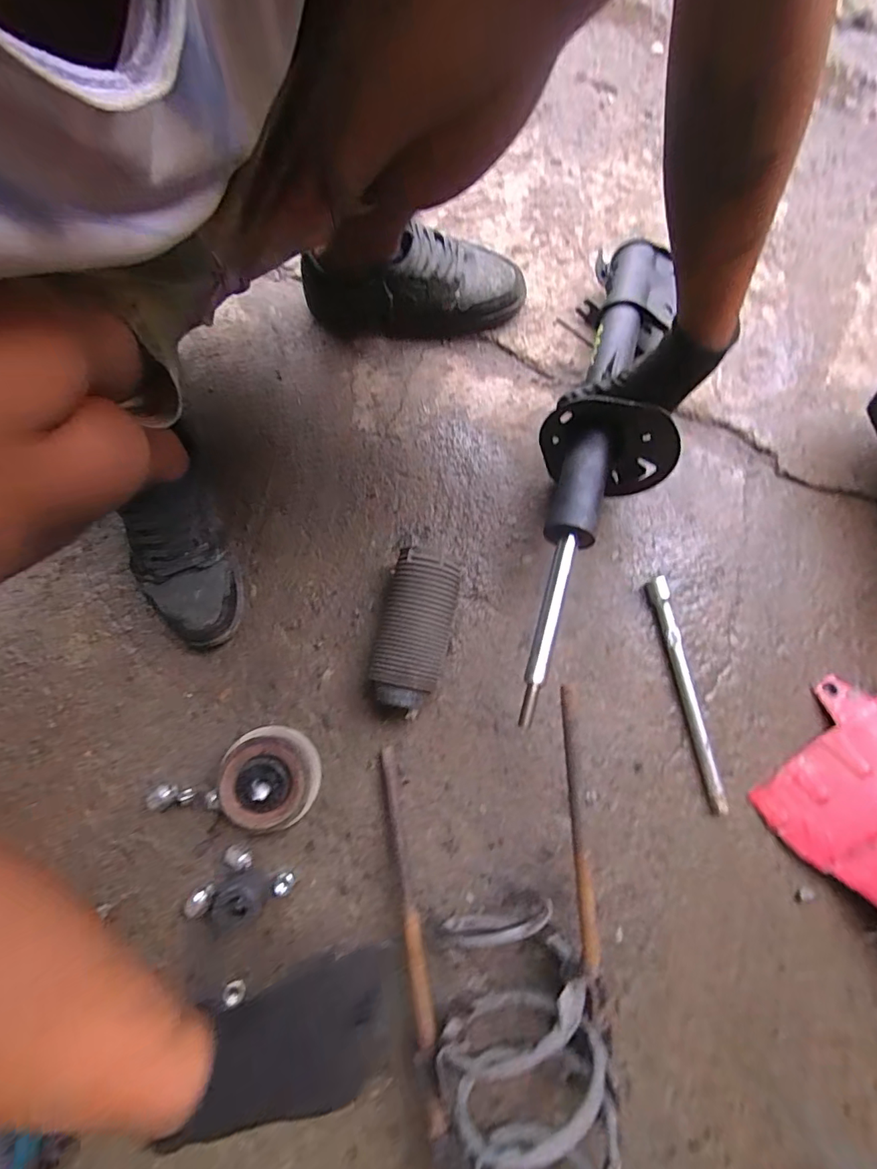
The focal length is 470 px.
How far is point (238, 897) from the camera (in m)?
0.442
